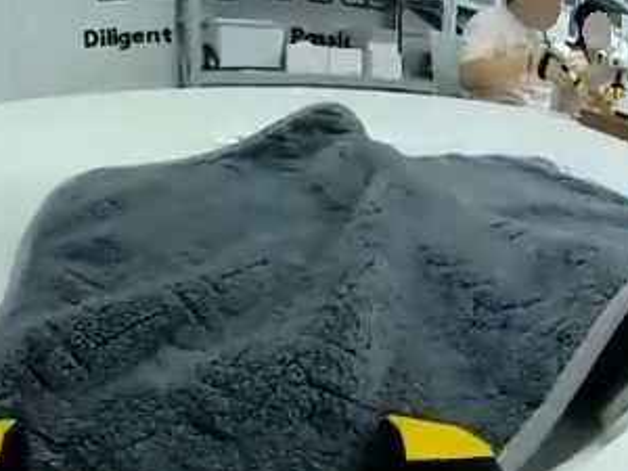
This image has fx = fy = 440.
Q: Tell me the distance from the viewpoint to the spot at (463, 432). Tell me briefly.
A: 0.3 feet or so.
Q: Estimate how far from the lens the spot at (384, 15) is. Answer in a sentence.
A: The camera is 9.4 feet from the spot at (384, 15).
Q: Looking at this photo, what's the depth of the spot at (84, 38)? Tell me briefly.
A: 7.0 feet.
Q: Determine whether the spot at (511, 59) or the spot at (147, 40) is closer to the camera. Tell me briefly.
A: The spot at (511, 59), by the look of it.
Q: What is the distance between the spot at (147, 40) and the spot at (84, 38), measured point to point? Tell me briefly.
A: Roughly 1.2 feet.
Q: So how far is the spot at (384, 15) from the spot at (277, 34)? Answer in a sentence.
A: I get 3.4 feet.
